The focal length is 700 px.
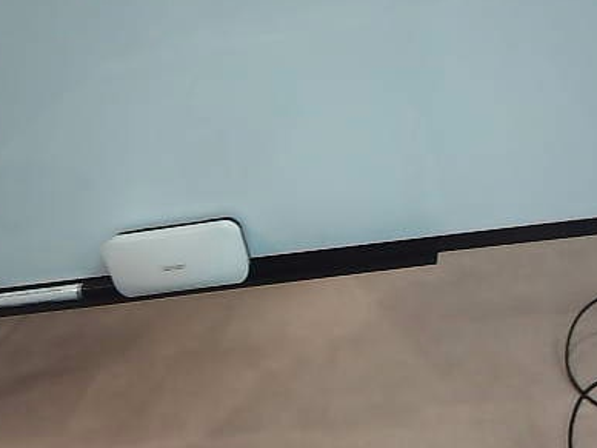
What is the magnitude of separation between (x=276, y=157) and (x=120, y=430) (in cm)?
116.9

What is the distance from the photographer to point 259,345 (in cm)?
174.0

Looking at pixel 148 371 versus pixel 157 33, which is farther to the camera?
pixel 148 371

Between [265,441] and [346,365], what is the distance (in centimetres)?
25.9

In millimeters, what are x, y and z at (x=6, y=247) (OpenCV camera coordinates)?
(-280, 22, 691)

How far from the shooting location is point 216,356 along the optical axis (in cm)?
174.6

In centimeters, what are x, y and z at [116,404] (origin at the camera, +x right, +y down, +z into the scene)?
(-42.5, 42.0, 167.7)

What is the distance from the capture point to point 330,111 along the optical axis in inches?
22.64

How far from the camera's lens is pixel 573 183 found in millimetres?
572

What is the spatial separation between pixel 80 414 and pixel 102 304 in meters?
1.10

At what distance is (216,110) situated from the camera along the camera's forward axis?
59.0 centimetres

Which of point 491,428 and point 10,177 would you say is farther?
point 491,428

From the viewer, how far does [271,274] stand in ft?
2.10

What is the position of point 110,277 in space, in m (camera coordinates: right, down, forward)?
(-0.181, 0.051, 0.685)

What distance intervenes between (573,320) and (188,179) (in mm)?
1176

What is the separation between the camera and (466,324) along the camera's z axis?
161.9cm

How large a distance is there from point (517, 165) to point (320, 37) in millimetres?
193

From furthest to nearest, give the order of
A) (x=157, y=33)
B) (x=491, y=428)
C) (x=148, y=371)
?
(x=148, y=371) → (x=491, y=428) → (x=157, y=33)

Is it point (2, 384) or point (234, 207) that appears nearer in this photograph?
point (234, 207)

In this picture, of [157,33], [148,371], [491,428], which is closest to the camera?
[157,33]

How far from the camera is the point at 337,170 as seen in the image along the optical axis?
0.60 metres

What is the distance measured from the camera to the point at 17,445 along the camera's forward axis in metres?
1.63

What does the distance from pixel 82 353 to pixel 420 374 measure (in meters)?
0.93
